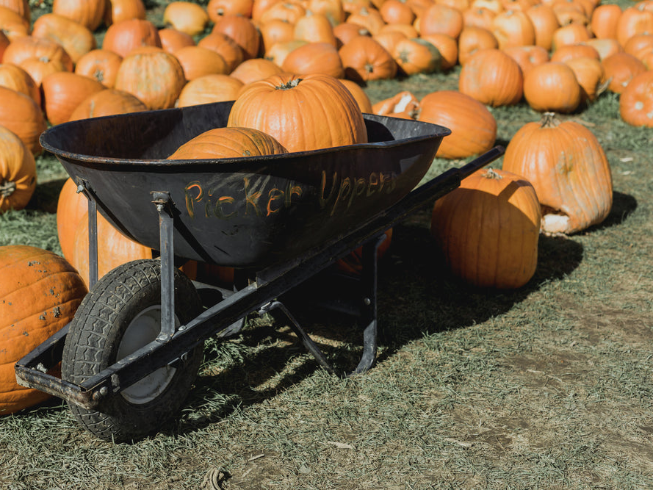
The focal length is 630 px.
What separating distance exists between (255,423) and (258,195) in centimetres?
98

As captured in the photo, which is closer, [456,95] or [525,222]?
[525,222]

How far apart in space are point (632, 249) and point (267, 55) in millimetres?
5648

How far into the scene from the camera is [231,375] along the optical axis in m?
2.83

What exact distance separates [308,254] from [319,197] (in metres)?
0.34

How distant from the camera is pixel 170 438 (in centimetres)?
236

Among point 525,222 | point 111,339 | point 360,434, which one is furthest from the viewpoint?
point 525,222

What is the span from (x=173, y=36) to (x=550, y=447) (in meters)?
7.37

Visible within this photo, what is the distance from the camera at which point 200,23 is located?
9855 mm

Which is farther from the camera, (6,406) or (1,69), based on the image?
(1,69)

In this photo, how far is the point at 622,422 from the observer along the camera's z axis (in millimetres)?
2575

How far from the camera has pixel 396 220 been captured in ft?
9.58

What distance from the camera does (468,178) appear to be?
12.6ft

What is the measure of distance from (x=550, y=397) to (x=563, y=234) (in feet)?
6.68

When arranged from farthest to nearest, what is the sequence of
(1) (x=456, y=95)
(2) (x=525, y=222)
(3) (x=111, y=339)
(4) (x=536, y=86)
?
(4) (x=536, y=86) → (1) (x=456, y=95) → (2) (x=525, y=222) → (3) (x=111, y=339)

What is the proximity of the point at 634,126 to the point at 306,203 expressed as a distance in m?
6.23

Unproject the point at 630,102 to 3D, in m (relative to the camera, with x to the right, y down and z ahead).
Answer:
(3.44, -1.61, 7.16)

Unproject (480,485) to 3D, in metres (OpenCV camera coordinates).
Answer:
(0.54, 0.85, 2.22)

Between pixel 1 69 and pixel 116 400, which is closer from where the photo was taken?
pixel 116 400

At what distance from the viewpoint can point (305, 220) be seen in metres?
2.25

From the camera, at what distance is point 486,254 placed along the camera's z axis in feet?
12.0

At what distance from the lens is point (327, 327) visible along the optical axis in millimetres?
3325

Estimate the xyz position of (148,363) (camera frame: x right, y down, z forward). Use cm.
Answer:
(-57, 38, 201)
